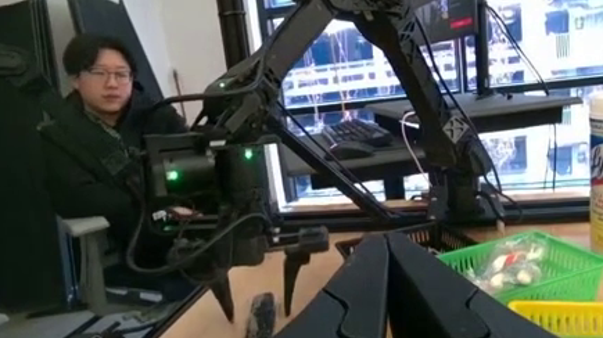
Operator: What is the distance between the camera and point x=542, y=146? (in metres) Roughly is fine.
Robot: 3.1
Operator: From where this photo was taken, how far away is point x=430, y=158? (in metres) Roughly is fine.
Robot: 0.7
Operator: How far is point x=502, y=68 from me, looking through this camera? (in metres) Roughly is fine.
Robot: 3.3
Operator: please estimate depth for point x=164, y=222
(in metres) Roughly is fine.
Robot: 0.5
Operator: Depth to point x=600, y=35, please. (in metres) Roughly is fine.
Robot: 3.1
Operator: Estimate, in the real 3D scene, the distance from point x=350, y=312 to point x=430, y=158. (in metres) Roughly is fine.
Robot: 0.7
